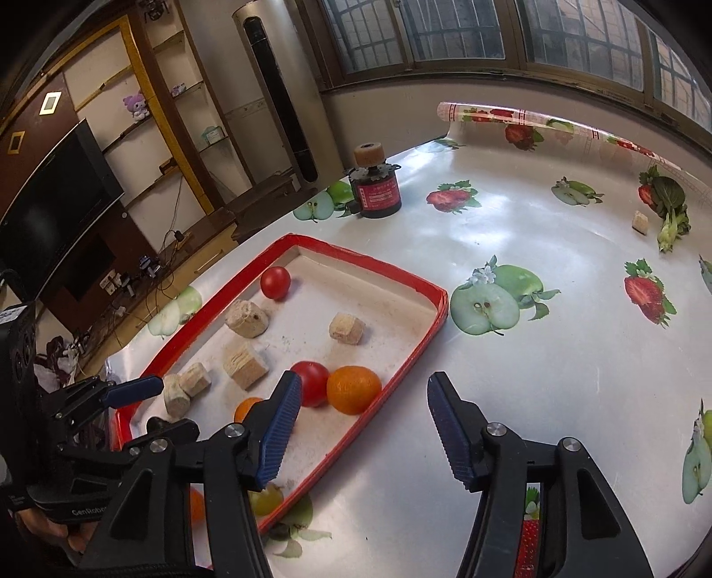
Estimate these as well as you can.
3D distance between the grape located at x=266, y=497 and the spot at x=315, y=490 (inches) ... 1.3
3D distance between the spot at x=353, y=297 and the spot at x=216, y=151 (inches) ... 77.6
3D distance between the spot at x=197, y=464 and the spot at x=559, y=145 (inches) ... 22.5
